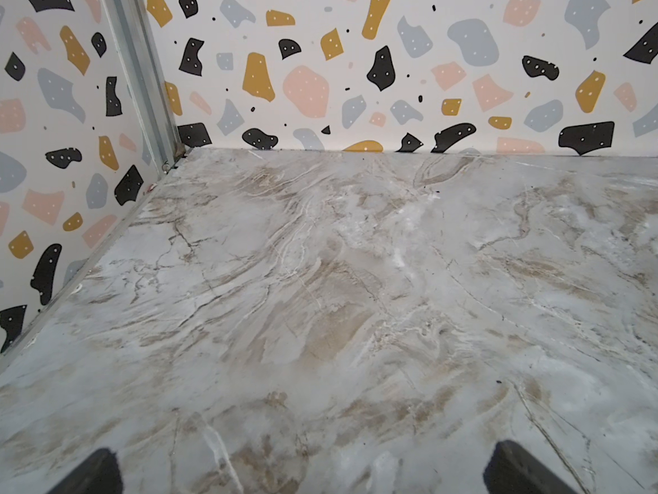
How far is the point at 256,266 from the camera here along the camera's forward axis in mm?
311

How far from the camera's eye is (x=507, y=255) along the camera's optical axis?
316 millimetres

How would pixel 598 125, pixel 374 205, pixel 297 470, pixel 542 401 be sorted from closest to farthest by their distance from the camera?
pixel 297 470
pixel 542 401
pixel 374 205
pixel 598 125

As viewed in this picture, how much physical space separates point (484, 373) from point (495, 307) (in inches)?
2.13

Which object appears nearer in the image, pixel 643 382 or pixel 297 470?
pixel 297 470

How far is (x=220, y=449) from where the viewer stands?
0.657ft

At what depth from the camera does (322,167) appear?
1.442ft

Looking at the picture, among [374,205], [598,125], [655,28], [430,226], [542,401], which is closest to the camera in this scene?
[542,401]

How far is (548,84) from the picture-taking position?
44.1 centimetres

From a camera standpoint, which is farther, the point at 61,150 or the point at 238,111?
the point at 238,111

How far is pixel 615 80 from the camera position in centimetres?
43.3

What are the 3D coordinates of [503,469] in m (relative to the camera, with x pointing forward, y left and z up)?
(0.091, -0.040, -0.048)

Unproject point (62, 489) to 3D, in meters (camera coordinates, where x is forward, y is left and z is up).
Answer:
(0.074, 0.055, -0.047)

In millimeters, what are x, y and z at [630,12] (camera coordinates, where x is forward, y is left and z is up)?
(399, -295, 215)

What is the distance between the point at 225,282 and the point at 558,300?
0.803 feet

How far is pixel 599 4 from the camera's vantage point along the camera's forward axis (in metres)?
0.40

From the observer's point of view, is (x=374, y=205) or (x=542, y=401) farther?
(x=374, y=205)

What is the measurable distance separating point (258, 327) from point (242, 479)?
0.09m

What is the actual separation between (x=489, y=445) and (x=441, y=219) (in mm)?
193

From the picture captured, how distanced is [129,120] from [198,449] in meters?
0.39

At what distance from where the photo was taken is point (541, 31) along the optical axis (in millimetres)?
414

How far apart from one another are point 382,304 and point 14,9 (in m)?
0.38

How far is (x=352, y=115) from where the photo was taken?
0.48m
